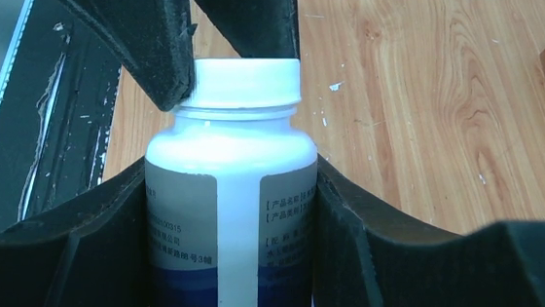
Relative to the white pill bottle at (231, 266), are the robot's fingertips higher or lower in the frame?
Higher.

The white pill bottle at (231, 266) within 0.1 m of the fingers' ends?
Yes.

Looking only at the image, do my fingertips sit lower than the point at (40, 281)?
No.

